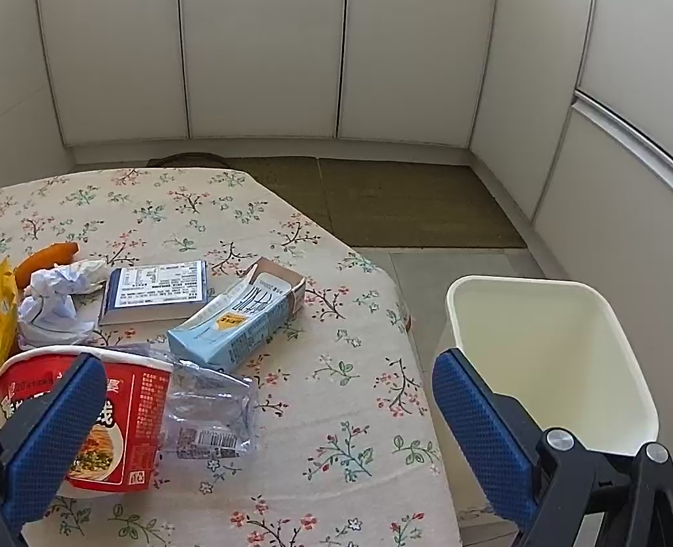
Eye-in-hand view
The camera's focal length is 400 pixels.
Taking the point at (526,273) as the reference, how far behind it is the point at (371,100) in depth in inches? A rough figure will do. Answer in JSON.
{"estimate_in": 5}
